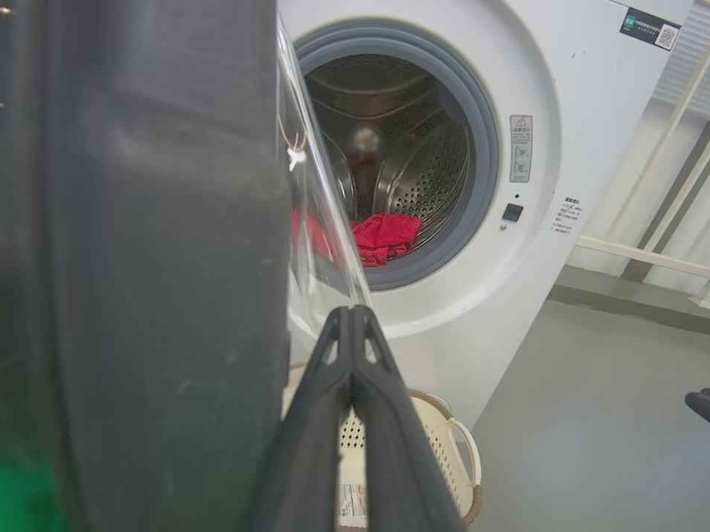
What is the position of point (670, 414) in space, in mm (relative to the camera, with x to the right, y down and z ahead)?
(773, 366, 878)

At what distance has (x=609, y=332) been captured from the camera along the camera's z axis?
1.179 meters

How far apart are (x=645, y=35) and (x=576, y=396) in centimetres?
80.1

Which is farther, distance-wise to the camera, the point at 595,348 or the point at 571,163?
the point at 595,348

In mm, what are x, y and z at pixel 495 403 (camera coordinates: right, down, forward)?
(312, 307, 812)

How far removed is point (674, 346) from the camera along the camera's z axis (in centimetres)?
116.8

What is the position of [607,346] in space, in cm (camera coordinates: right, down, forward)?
(76.9, 24.6, 110.8)

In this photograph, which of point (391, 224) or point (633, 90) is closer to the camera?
point (633, 90)

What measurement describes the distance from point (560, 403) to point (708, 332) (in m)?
0.894

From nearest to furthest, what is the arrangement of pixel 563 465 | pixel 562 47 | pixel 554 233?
pixel 562 47
pixel 554 233
pixel 563 465

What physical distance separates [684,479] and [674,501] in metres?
0.084

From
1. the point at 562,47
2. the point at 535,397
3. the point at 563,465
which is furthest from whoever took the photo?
the point at 535,397

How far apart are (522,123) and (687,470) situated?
837mm

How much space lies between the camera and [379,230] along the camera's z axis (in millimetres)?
572

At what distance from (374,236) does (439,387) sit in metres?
0.275

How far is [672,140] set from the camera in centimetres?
116.0

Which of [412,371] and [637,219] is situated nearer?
[412,371]

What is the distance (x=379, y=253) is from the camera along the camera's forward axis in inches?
22.56

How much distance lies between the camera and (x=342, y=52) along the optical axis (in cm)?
39.1

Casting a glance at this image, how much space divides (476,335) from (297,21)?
1.554 ft

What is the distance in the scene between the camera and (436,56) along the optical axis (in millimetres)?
388

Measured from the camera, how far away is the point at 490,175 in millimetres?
450

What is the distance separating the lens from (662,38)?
36.2 cm
